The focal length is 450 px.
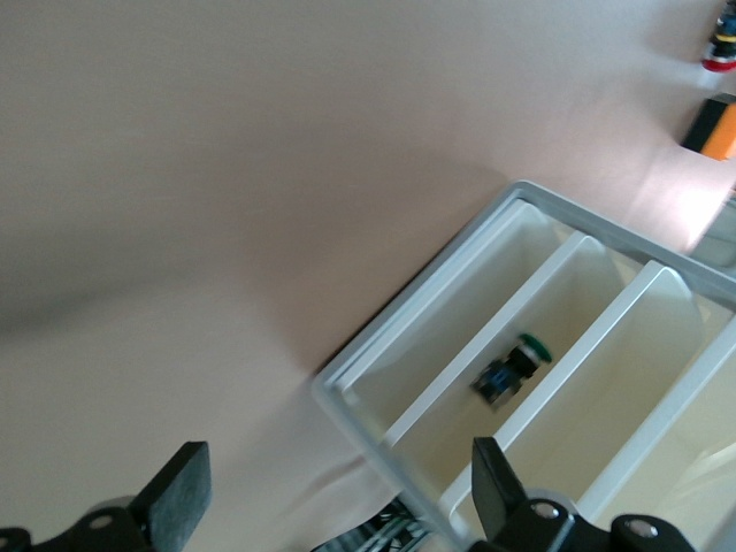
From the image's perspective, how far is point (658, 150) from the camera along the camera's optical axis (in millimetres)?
644

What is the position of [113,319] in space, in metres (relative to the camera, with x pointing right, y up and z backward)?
(-0.146, -0.022, -0.250)

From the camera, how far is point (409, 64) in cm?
28.0

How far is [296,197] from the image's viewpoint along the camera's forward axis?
11.13 inches

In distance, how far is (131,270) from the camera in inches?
9.48

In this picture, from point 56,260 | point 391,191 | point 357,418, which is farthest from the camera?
point 357,418

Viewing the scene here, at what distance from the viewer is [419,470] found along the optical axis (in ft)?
1.127

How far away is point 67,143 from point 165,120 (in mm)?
42

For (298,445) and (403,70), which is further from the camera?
(298,445)

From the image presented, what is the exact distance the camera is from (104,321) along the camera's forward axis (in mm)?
247

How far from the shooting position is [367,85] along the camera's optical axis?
10.58 inches

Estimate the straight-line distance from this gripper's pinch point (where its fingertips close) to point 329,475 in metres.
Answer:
0.440

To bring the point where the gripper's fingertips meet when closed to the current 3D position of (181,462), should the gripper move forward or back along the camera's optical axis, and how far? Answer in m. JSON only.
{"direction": "back", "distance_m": 0.032}

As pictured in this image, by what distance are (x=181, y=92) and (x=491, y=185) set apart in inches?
11.42

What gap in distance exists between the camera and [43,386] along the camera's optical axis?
24.6cm

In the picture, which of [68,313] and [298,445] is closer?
[68,313]

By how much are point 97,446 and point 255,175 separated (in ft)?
0.692

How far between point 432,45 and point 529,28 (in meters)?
0.098

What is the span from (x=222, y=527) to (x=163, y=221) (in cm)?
36.9

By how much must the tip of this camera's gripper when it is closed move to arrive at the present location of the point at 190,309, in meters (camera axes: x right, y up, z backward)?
(-0.104, 0.044, -0.116)

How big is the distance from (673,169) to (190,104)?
79.2cm

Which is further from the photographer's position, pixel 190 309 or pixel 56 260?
pixel 190 309

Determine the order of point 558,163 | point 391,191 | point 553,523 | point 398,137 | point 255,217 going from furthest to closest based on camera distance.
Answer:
point 558,163 → point 391,191 → point 398,137 → point 255,217 → point 553,523

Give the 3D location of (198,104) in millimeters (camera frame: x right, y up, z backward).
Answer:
(-84, 86, -214)

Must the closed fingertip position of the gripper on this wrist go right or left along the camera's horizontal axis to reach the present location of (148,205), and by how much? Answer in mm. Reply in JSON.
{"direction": "left", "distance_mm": 104}

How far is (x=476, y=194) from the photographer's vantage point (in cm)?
40.9

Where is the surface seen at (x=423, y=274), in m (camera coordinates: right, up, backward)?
(0.049, 0.006, -0.421)
